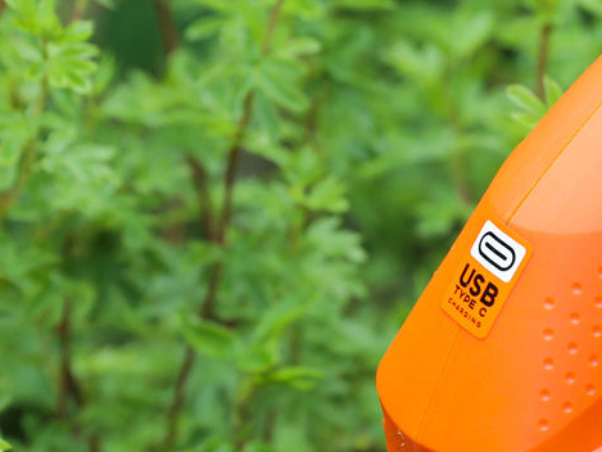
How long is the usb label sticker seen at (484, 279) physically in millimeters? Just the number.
20
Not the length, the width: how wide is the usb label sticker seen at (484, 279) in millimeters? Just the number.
11
